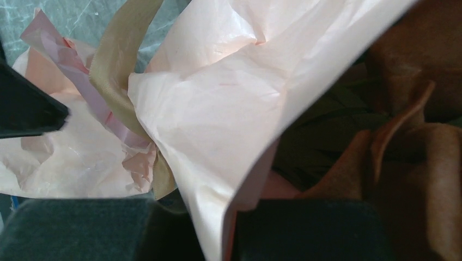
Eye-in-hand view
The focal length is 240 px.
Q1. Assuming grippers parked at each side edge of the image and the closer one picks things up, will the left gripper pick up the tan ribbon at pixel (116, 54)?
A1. yes

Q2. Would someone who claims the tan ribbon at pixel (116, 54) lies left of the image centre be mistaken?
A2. no

